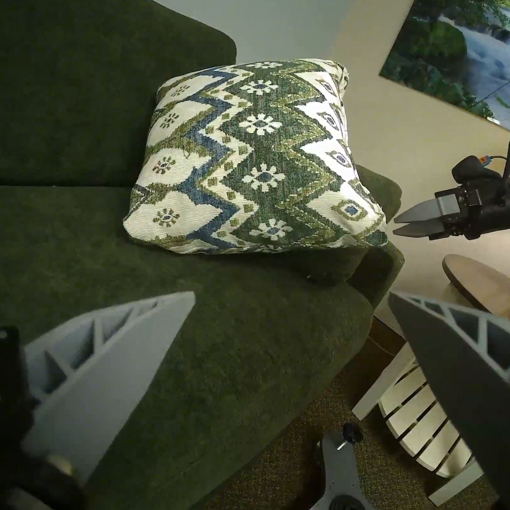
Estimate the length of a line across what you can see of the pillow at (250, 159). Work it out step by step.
True size ≈ 31.8 cm
Edge pixels: (245, 64), (256, 251)
Size in the image = sqrt((256 - 245)^2 + (251 - 64)^2) = 187 px
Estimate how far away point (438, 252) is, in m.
1.472
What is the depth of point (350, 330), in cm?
57.0
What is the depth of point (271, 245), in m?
0.471
